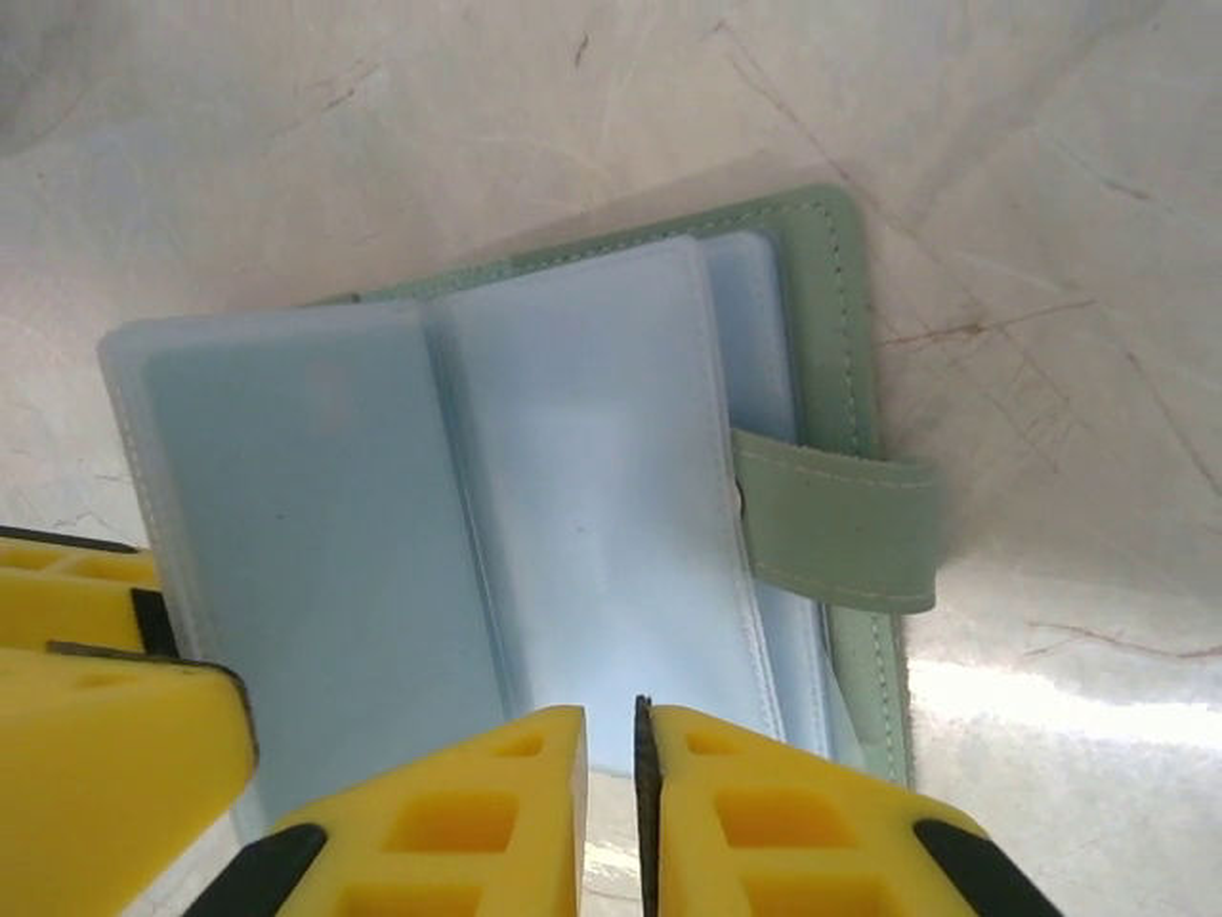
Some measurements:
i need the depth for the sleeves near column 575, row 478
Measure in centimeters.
Its depth is about 12.9 centimeters.
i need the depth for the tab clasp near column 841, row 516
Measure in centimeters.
Its depth is about 10.5 centimeters.
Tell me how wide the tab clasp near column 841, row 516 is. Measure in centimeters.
Approximately 2.7 centimeters.
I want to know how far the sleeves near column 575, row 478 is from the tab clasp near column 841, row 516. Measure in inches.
Roughly 1.8 inches.
